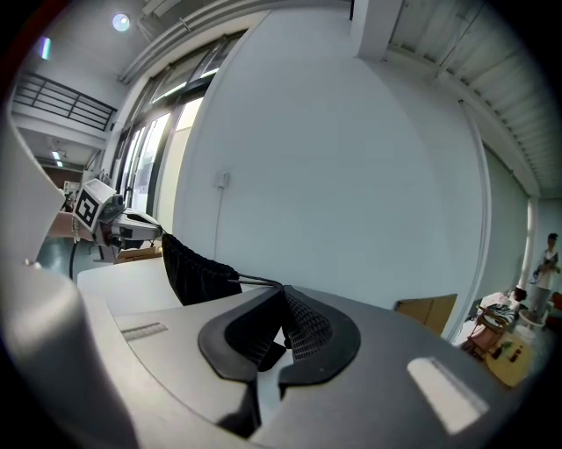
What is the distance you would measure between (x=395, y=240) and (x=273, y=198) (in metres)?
0.66

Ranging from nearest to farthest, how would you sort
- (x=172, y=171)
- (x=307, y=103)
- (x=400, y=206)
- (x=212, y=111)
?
(x=400, y=206)
(x=307, y=103)
(x=212, y=111)
(x=172, y=171)

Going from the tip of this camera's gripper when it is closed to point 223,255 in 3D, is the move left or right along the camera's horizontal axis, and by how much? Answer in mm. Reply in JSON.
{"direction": "left", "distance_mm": 330}

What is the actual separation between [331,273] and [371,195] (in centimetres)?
43.0

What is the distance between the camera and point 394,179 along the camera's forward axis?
54.0cm

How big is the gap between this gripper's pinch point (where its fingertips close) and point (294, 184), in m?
0.58

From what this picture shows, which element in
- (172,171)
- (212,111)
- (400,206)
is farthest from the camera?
(172,171)

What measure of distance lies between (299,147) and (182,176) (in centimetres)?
78.5

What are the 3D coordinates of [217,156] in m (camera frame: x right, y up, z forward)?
(-0.401, 0.396, 0.714)

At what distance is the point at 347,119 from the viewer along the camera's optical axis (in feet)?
1.88

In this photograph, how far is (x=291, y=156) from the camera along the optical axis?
2.077ft

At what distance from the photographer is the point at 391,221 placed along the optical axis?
54.9 cm

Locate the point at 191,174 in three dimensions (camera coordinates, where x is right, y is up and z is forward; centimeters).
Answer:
(-60.3, 31.2, 74.8)

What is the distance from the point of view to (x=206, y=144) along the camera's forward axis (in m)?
0.73

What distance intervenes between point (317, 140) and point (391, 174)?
16.47 inches

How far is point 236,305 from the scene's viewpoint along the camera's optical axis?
0.235ft

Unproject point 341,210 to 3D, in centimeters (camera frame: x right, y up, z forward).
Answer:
(27.6, 5.3, 59.5)

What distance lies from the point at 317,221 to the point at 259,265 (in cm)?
36.8

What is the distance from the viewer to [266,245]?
25.82 inches

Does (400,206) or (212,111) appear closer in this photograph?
(400,206)

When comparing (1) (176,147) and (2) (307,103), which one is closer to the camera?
(2) (307,103)

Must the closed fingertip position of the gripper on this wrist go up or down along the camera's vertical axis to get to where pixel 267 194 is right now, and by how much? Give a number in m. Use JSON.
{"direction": "up", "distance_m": 0.190}

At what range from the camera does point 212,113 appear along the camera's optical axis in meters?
0.72

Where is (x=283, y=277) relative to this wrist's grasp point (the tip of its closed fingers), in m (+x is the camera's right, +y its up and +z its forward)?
(0.008, -0.233, 0.531)

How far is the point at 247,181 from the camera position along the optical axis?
0.68 m

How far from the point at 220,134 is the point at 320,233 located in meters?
0.84

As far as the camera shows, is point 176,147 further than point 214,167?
Yes
